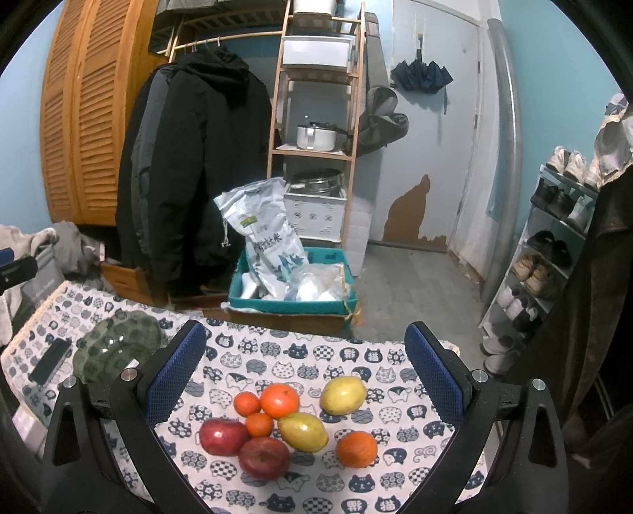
Distance of the point at (x=278, y=245) from the lens?
Around 75.0 centimeters.

Compare the depth of the point at (x=143, y=240) and the point at (x=436, y=356). Which is farther?
It's the point at (x=143, y=240).

How far from the camera would you say the point at (x=230, y=220) is?
62.4 centimeters, roughly.

How far would I have to move to get from the point at (x=230, y=220) to the point at (x=340, y=352) in a straight line?
Estimated: 42.6 centimeters.

Along the viewing direction, how far away is the point at (x=413, y=339)?
The depth is 9.8 centimeters.

How far is the point at (x=340, y=352) from me, looking through this camera?
I'd say 46.4 centimeters.

